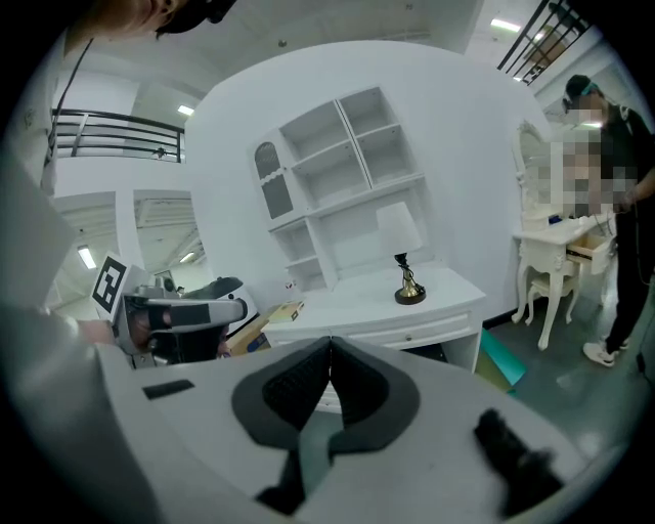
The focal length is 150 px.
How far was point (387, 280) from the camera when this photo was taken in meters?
0.871

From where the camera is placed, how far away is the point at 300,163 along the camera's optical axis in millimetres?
857

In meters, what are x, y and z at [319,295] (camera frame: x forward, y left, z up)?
(1.003, 0.060, -0.228)

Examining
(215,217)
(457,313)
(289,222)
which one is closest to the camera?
(457,313)

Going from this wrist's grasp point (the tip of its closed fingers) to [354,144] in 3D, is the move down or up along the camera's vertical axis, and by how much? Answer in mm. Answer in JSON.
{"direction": "up", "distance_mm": 702}

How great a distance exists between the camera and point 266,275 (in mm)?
1406

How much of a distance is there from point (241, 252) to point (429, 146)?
1791 millimetres

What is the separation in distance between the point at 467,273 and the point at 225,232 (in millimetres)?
2171

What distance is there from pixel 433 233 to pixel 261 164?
1.224 meters

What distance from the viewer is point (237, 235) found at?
1429 millimetres

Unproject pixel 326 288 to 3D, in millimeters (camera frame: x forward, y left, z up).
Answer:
(1090, 14, -195)

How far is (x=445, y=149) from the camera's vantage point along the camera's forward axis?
70.8 cm

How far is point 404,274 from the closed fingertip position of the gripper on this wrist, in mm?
587

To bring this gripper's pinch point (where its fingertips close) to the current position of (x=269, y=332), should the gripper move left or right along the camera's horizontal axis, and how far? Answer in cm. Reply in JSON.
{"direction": "left", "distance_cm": 30.1}

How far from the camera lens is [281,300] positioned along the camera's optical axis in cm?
141.1

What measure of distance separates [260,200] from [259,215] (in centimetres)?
34.0

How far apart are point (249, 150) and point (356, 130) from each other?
79.9cm

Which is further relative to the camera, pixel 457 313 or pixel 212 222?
pixel 212 222

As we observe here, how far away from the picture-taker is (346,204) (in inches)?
36.69

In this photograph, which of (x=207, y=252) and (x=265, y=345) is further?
(x=207, y=252)

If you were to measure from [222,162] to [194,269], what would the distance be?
450.8 cm

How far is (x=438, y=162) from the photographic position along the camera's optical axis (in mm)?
735

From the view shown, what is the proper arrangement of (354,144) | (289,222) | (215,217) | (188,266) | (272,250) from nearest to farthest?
(354,144)
(289,222)
(272,250)
(215,217)
(188,266)

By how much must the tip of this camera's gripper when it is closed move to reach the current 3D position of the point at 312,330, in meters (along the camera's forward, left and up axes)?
(0.539, 0.065, -0.253)

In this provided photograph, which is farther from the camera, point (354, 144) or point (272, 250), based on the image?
point (272, 250)

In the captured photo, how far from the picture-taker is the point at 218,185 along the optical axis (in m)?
1.395

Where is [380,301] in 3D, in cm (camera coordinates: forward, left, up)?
(67.9, -23.5, -18.7)
